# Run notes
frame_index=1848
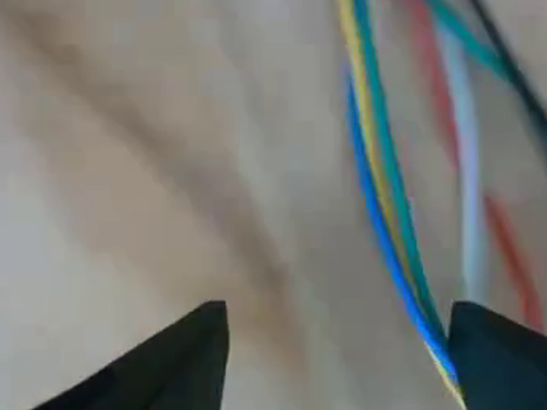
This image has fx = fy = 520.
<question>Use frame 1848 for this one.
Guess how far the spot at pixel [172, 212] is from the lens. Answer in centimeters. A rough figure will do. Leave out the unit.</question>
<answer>13</answer>
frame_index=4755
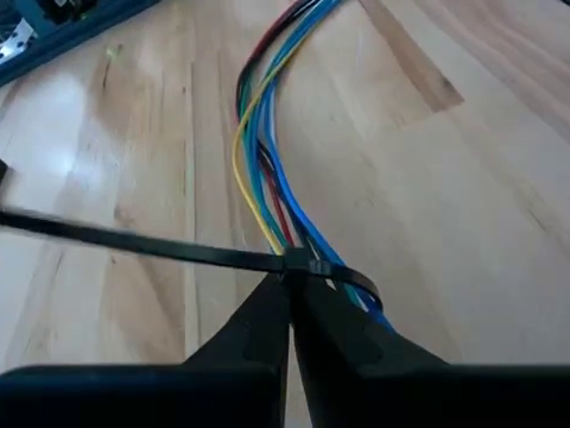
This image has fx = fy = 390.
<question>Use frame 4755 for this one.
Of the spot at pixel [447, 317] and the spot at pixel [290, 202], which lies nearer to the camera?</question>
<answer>spot at pixel [447, 317]</answer>
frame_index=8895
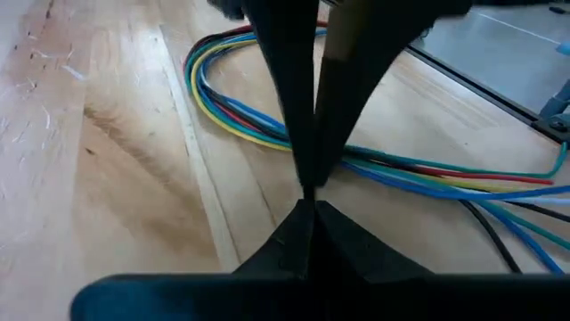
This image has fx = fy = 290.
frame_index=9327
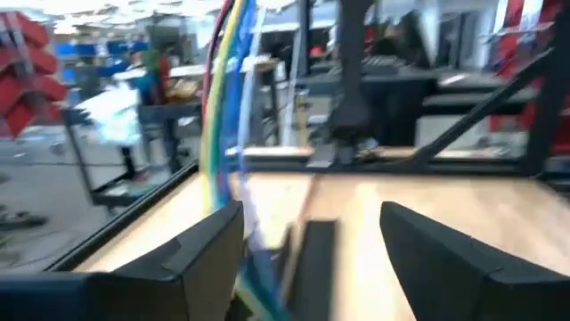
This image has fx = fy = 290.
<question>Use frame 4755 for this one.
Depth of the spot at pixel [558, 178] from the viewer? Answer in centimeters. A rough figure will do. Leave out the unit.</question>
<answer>14</answer>
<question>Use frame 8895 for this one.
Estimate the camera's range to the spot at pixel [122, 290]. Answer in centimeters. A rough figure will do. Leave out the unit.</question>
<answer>3</answer>
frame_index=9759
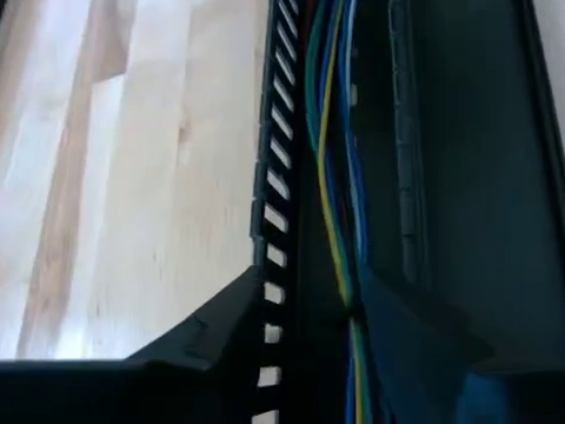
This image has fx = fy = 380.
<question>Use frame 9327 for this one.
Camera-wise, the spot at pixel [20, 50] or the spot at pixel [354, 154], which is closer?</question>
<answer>spot at pixel [354, 154]</answer>
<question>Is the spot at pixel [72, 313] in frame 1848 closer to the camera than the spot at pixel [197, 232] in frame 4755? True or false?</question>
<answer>true</answer>
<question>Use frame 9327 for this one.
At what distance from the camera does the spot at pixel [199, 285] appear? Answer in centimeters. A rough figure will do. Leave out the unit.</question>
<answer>7</answer>
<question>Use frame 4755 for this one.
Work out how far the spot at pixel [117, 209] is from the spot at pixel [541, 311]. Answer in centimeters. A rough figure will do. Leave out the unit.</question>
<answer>20</answer>
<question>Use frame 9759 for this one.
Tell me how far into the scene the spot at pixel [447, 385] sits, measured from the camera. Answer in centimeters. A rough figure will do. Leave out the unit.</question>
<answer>6</answer>
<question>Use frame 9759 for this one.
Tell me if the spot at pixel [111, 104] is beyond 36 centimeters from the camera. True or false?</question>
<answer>false</answer>
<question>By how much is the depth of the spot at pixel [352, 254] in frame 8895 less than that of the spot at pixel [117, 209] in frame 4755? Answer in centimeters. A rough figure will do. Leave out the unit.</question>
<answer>15</answer>
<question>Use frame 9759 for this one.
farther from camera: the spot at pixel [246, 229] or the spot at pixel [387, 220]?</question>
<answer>spot at pixel [246, 229]</answer>
